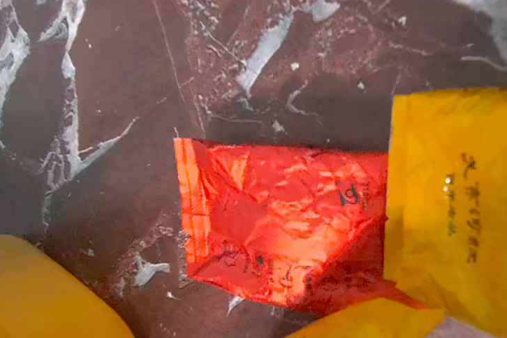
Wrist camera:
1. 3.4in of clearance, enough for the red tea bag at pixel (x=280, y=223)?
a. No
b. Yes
b.
